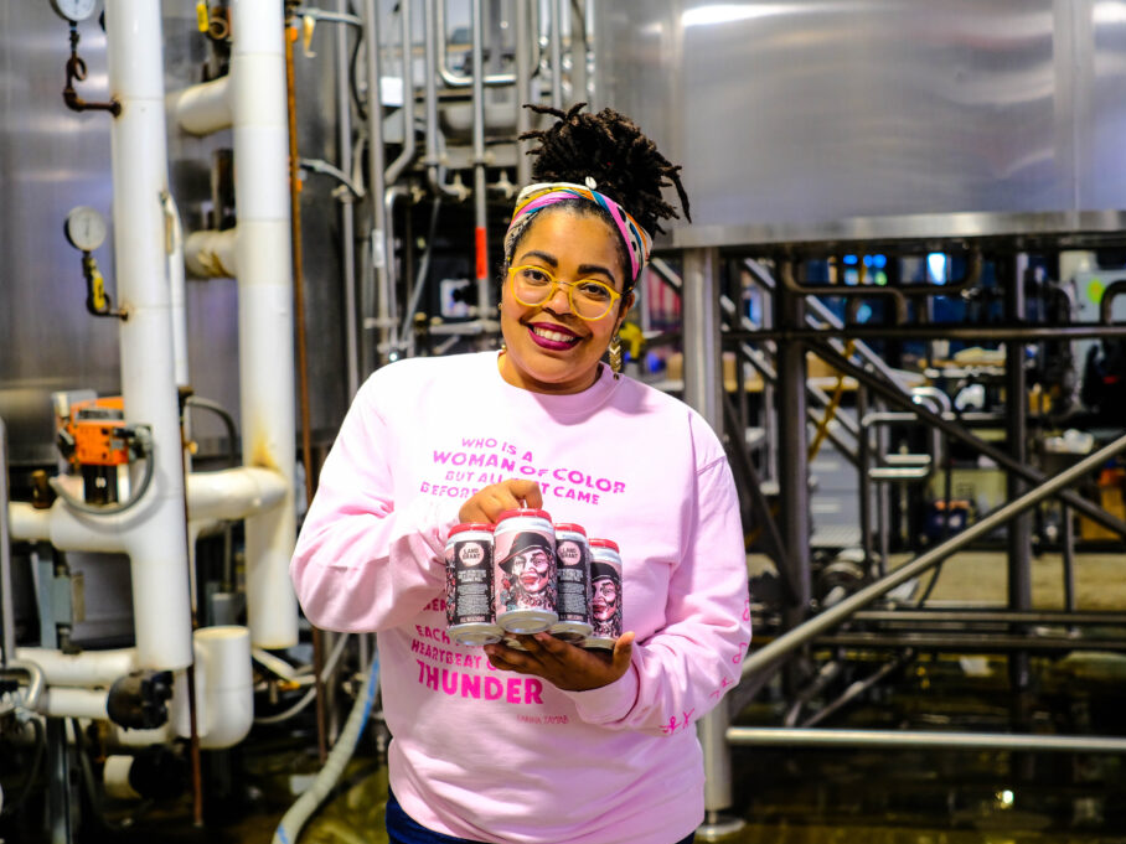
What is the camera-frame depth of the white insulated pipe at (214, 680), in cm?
327.3
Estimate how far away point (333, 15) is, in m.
3.971
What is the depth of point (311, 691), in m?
4.039
